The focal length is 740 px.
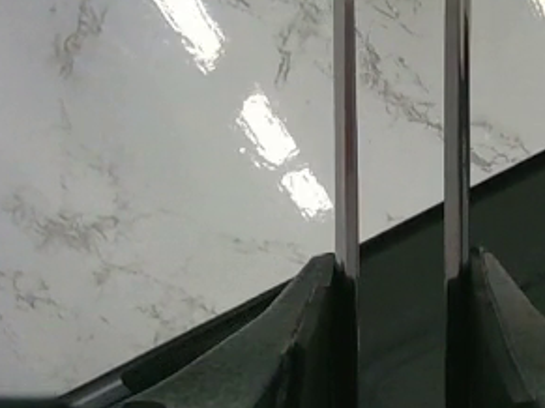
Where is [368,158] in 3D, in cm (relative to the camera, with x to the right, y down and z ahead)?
(4.6, -2.2, 35.1)

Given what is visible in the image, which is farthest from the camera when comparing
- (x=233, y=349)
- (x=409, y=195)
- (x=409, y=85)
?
(x=409, y=195)

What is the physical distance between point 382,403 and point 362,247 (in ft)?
0.326

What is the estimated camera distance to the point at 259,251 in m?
0.375

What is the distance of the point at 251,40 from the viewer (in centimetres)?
32.8

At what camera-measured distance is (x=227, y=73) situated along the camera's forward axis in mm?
335

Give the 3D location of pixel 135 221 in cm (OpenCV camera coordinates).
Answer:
(-6.4, 0.8, 36.9)

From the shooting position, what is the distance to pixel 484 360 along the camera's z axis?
10.3 centimetres

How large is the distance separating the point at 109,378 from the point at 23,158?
0.423ft

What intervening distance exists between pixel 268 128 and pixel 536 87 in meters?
0.128

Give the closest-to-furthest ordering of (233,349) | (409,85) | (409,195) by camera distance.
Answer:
(233,349) → (409,85) → (409,195)

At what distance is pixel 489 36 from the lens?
1.057 feet

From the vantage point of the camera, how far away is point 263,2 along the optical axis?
32.0 cm

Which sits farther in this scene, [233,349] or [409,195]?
[409,195]

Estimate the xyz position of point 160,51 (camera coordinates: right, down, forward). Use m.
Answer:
(-0.048, -0.067, 0.332)

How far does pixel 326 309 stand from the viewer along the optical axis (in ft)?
0.382

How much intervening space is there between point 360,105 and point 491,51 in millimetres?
66

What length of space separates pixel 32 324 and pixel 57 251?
0.045 meters

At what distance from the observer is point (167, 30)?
0.327 m

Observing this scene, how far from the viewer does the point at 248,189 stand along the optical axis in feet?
1.182

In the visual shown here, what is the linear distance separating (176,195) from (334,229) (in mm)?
77

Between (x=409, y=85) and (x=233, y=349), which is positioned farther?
(x=409, y=85)
